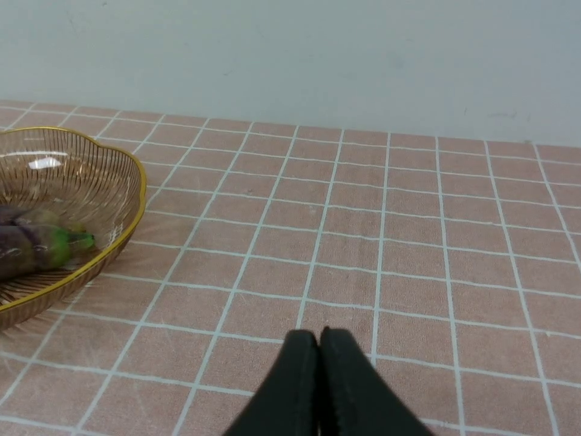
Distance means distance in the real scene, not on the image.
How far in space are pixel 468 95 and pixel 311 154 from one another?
0.548ft

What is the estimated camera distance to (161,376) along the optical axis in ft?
1.02

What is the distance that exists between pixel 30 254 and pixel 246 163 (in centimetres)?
22.1

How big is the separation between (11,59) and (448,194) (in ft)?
1.58

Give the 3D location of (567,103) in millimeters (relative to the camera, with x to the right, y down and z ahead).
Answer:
(269, -111, 534)

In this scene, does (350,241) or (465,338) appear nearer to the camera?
(465,338)

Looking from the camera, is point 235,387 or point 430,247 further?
point 430,247

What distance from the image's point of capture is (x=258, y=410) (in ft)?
0.27

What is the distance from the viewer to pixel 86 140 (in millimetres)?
452

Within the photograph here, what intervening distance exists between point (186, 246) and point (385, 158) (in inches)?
8.84

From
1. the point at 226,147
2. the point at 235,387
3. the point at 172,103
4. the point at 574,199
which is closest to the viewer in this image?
the point at 235,387

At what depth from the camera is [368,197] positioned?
1.559ft

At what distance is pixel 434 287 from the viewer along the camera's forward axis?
0.38 metres

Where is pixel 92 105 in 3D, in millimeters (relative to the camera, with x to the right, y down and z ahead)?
(-221, -126, 624)

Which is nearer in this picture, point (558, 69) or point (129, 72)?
point (558, 69)

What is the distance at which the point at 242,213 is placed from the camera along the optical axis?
45.2 centimetres

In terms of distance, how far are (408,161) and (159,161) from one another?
0.24 meters

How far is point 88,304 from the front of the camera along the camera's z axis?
0.36 metres

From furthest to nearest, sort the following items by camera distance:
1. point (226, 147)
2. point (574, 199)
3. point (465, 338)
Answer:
point (226, 147), point (574, 199), point (465, 338)

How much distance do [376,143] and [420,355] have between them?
0.29m

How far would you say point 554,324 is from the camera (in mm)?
348

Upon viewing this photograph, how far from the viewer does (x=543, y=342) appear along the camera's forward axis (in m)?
0.33

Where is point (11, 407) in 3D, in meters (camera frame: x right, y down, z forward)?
(-0.147, 0.100, 0.292)
